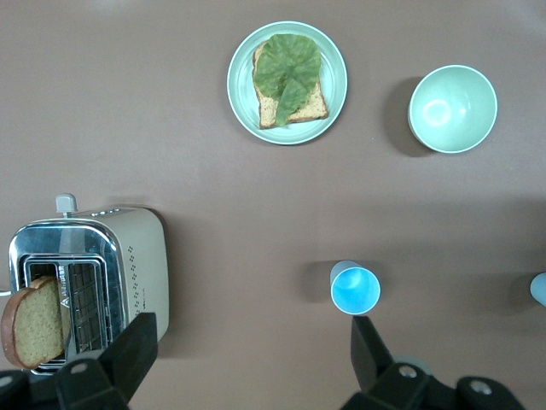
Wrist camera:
1. Lateral offset direction of the bread slice @ x=31, y=324 relative to the TCP: left or right?
left
2. Measured only along the gripper's pointing direction, how far away from the fingertips is the bread slice @ x=31, y=324? Measure in cm. No need to be exact.
24
